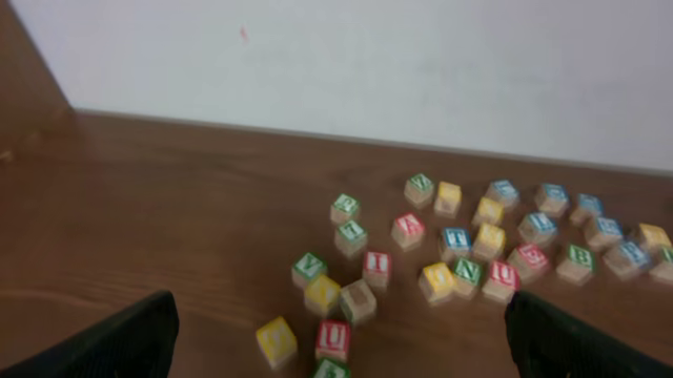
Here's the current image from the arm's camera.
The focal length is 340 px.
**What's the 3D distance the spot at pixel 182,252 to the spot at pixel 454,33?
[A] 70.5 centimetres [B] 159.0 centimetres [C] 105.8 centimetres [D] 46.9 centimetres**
D

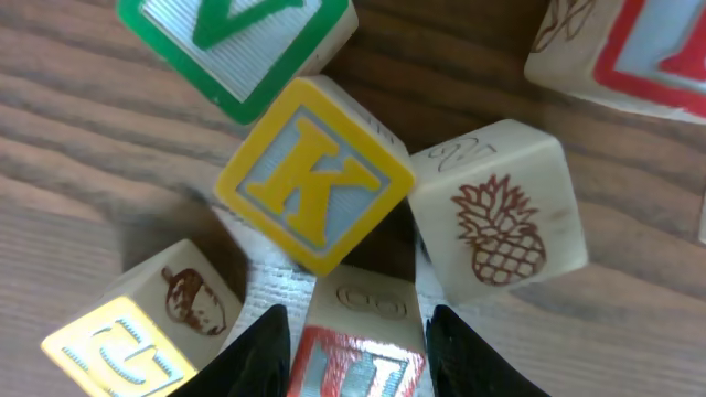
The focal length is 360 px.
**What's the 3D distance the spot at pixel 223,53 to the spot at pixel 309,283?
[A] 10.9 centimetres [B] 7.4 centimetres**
B

